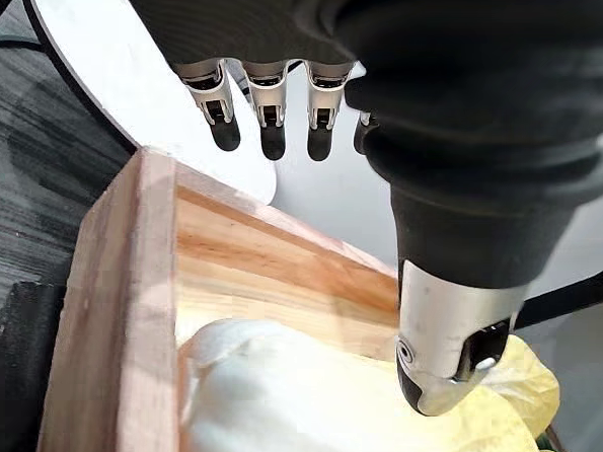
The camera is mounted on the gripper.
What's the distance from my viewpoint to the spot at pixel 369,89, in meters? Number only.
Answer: 0.06
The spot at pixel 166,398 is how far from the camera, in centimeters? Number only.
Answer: 8
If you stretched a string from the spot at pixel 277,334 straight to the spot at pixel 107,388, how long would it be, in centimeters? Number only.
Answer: 7
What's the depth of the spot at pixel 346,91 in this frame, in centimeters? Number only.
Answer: 7
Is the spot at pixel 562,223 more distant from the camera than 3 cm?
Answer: yes
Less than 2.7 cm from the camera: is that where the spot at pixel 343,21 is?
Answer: no
